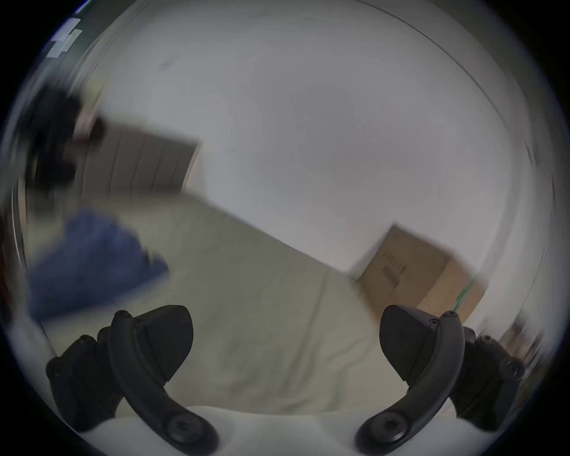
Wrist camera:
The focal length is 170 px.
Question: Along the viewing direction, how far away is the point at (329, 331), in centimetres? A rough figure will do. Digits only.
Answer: 52

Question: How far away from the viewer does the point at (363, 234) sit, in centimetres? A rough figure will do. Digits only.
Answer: 108

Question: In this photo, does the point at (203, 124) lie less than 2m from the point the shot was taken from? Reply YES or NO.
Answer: YES

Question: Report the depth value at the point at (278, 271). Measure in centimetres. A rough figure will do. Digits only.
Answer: 76

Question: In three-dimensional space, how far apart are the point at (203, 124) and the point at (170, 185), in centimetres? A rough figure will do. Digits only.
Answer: 53

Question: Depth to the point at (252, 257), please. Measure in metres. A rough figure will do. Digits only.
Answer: 0.76

